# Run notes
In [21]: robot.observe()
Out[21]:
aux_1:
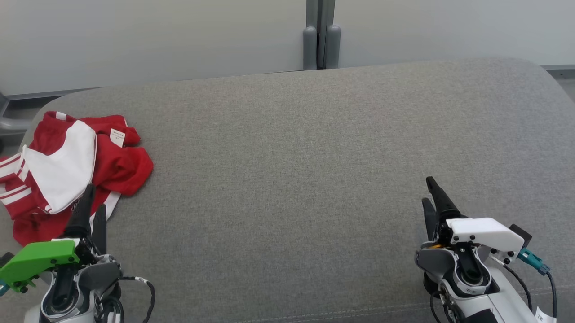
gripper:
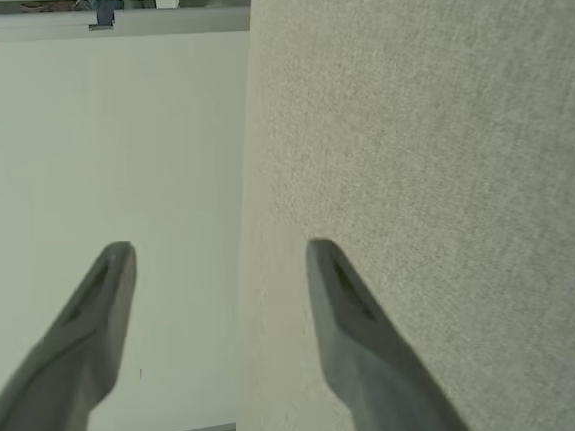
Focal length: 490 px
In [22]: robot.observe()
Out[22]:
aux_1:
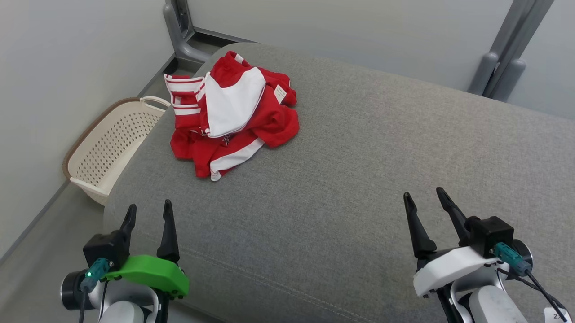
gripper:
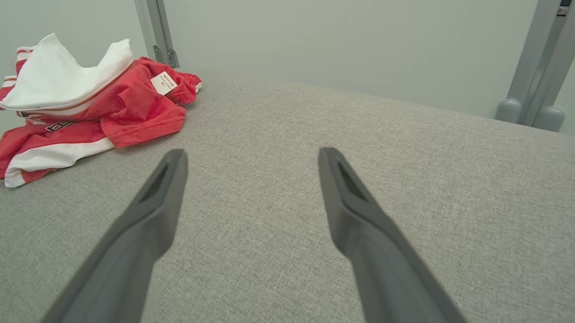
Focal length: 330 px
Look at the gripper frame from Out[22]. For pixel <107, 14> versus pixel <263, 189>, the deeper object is pixel <107, 14>.
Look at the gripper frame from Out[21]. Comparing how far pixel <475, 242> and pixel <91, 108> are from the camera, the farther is pixel <91, 108>.
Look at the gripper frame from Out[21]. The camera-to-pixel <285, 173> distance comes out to 32.6 centimetres.
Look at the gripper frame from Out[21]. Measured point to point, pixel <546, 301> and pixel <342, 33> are 14.5 centimetres apart.
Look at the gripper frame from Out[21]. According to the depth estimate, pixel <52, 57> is 69.7 centimetres from the camera.
